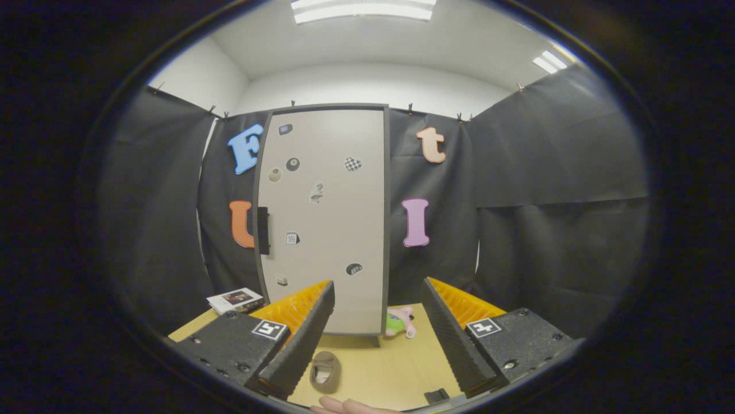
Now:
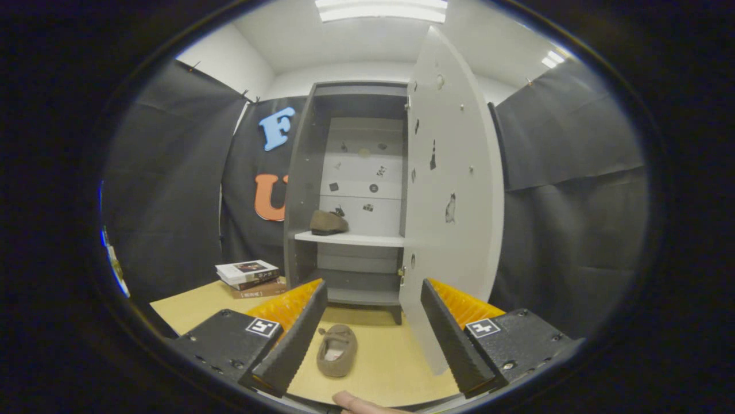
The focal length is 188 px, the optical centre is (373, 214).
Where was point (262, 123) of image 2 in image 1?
[231, 143]
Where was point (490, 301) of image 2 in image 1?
hidden
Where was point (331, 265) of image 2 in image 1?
hidden
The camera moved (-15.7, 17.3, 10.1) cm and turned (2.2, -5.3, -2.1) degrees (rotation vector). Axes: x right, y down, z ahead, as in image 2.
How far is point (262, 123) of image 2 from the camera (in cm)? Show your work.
Match in image 1: (231, 143)
Lens distortion: too large to triangulate
Depth ~ 96.0 cm
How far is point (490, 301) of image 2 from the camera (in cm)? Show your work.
Match in image 1: hidden, so can't triangulate
Depth ~ 99.3 cm
